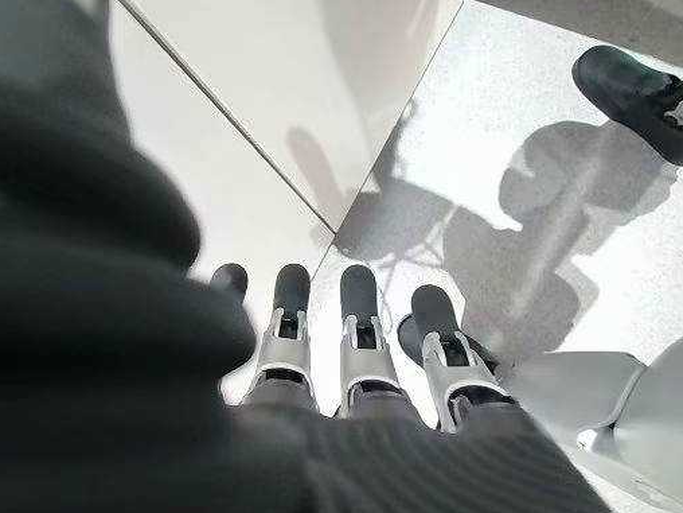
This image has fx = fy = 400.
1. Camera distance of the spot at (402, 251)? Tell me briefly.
The camera is separated from the spot at (402, 251) by 48.9 cm.
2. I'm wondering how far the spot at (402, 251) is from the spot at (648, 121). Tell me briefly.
Going straight from the spot at (648, 121) to the spot at (402, 251) covers 28.9 cm.
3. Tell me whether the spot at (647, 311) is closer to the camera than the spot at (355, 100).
no
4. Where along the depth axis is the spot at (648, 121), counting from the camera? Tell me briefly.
The z-distance from the camera to the spot at (648, 121) is 47.7 cm.
